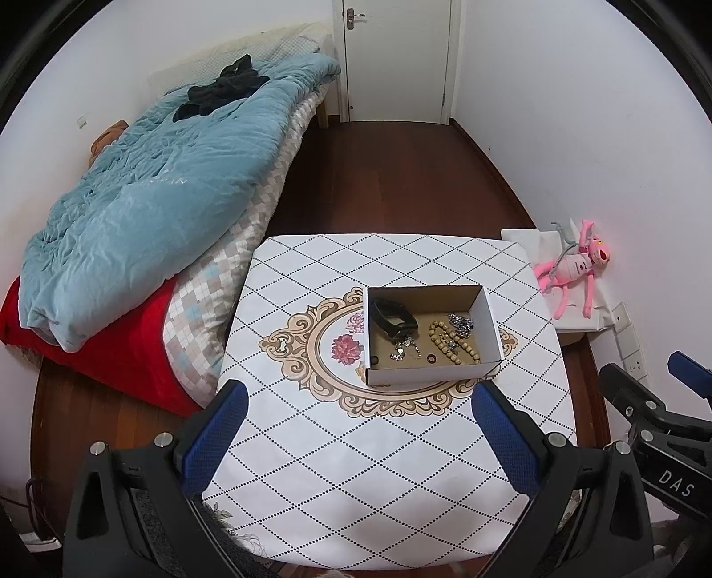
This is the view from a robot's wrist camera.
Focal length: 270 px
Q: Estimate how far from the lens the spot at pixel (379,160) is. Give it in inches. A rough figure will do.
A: 60 in
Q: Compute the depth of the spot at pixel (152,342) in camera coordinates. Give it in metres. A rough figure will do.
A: 0.36 m
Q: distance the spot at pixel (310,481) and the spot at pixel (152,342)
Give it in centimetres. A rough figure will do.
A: 34 cm
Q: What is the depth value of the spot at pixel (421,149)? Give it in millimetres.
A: 1637 mm
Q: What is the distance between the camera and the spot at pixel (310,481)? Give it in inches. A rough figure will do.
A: 12 in
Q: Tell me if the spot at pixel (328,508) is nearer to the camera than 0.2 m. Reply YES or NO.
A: NO
